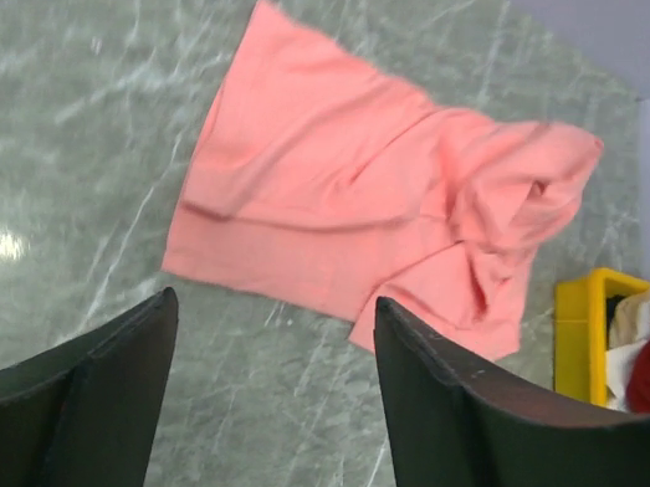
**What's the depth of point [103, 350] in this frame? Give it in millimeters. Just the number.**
93

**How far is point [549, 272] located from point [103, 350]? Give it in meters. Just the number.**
0.614

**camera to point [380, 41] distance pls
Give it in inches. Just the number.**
19.8

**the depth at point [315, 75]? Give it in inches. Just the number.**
17.6

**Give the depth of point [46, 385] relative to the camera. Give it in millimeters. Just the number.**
73

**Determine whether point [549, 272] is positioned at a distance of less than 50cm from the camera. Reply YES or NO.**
NO

